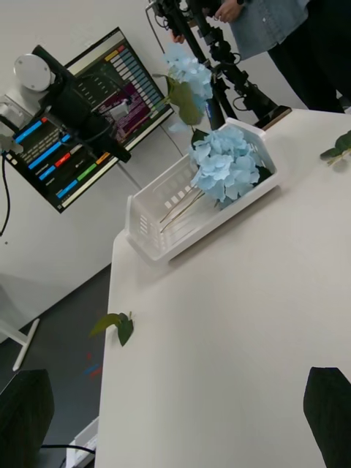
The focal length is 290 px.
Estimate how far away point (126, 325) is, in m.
0.594
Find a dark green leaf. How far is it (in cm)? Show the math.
Location: (107, 320)
Edge pixels: (94, 327), (120, 317)
Apparent span = sqrt((120 - 94)^2 + (327 - 317)^2) = 28 px
True span ≈ 5.8 cm
Depth = focal length * true span / apparent span = 290 * 5.8 / 28 = 60.1 cm
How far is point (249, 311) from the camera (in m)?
0.432
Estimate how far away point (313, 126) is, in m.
0.703
